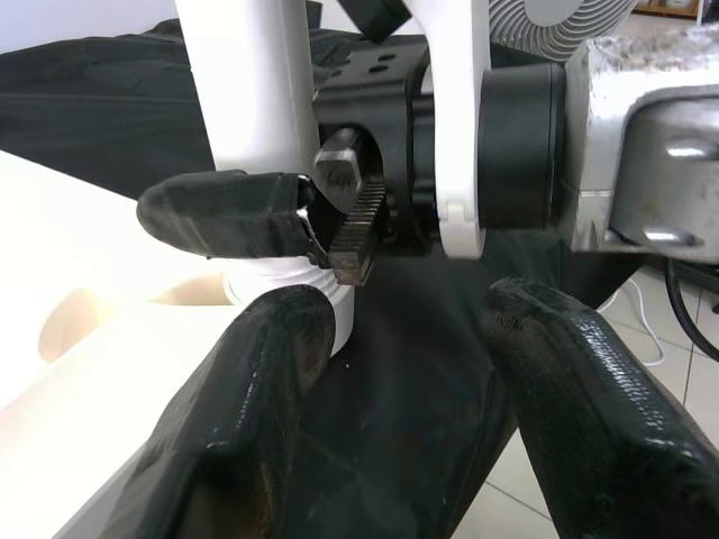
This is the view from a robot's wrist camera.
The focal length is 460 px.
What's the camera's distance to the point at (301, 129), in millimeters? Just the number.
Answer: 150
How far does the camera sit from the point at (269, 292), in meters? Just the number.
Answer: 0.089
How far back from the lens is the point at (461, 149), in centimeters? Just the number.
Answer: 11.4
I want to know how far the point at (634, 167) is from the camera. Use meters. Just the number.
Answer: 0.101
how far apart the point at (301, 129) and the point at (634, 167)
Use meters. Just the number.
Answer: 0.097
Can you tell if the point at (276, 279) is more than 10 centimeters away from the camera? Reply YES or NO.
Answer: YES
